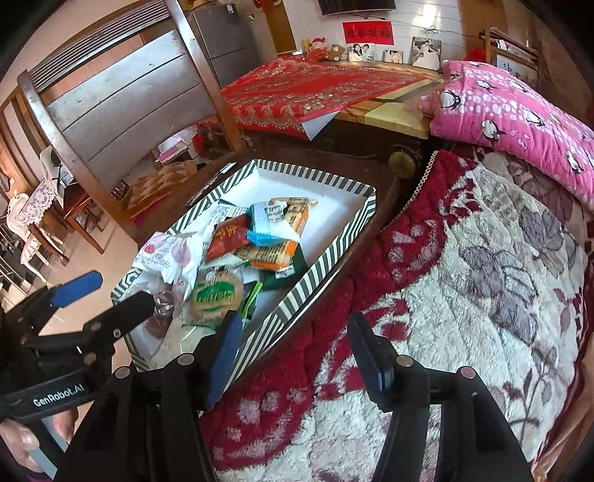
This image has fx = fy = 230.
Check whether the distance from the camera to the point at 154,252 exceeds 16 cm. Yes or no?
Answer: yes
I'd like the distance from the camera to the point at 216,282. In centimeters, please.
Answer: In this image, the depth of the point at 216,282 is roughly 19 cm.
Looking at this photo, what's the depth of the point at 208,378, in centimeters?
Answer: Along the camera's viewing axis, the point at 208,378 is 7 cm out.
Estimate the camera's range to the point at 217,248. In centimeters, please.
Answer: From the lens, the point at 217,248 is about 22 cm away.
